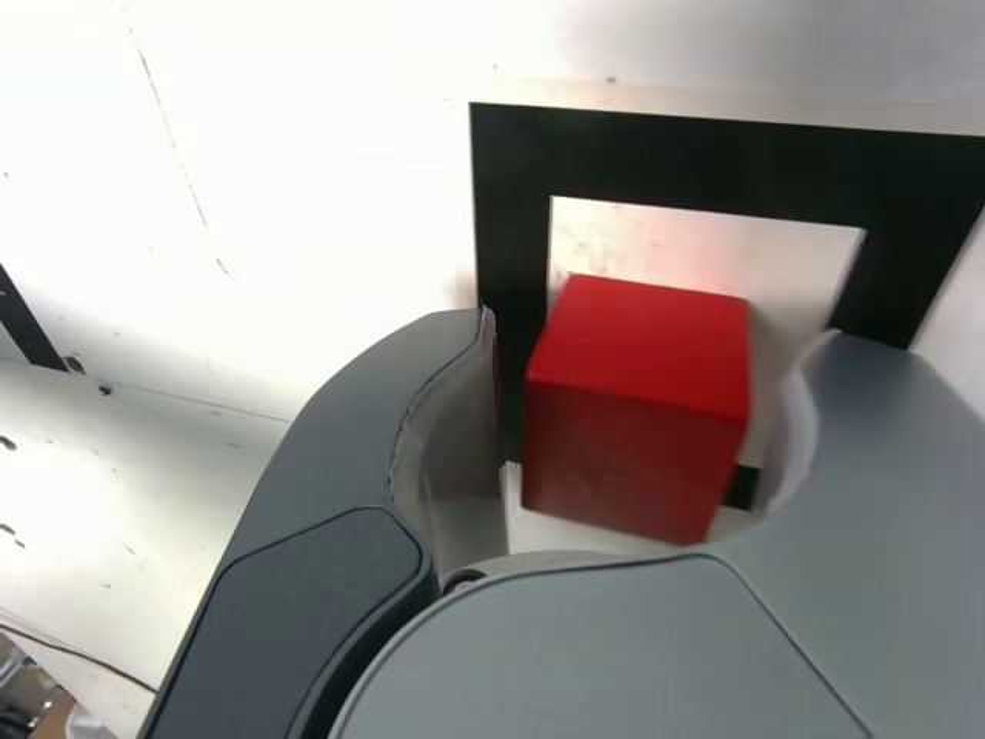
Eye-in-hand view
[INFO] required jaw opening for the red cube at (637, 370) (m): 0.039
[INFO] range to the red cube at (637, 370) (m): 0.113
